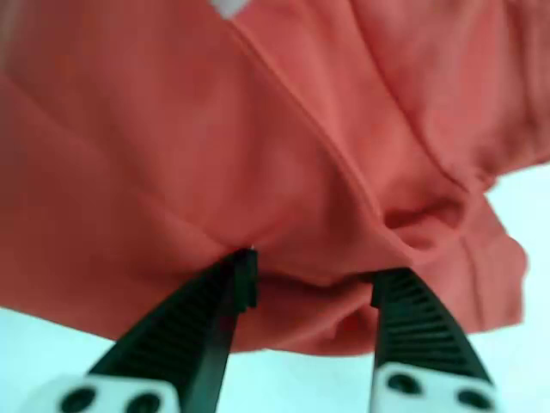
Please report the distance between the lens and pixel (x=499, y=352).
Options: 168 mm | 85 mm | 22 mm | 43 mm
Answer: 168 mm
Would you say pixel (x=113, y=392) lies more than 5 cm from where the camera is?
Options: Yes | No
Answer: Yes
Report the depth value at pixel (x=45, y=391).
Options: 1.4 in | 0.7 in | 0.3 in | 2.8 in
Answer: 2.8 in
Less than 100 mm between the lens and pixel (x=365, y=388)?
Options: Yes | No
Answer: No
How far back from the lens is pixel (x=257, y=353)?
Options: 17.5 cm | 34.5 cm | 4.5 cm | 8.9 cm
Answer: 17.5 cm
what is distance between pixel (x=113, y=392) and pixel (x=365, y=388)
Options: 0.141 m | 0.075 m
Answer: 0.141 m
